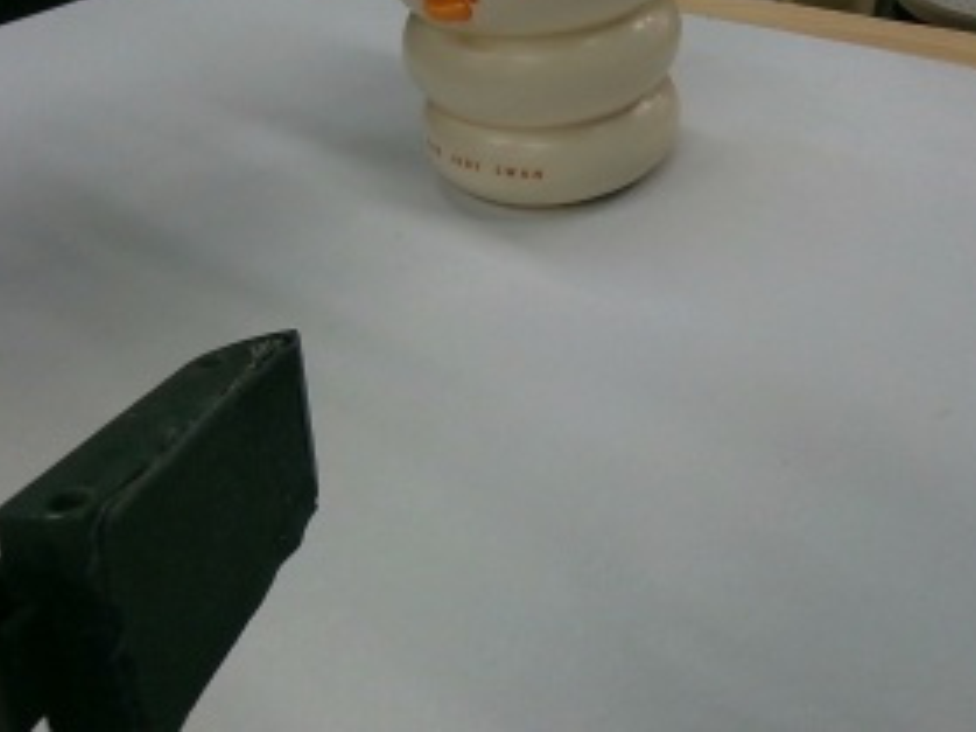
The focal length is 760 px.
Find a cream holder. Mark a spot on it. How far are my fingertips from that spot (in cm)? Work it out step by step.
Where the fingertips would meet: pixel (653, 355), depth ≈ 11.2 cm
Cream holder: pixel (547, 22), depth ≈ 23.7 cm
Ahead = object depth - fingertip depth = 23.7 - 11.2 = 12.5 cm
Right of the fingertips ≈ -2.3 cm
Down from the fingertips ≈ -9.6 cm
Distance = √(ahead² + right² + down²) = √(12.5² + (-2.3)² + (-9.6)²) = 15.9 cm
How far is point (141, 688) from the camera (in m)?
0.060
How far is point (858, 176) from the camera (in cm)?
29.2
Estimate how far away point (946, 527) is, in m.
0.177
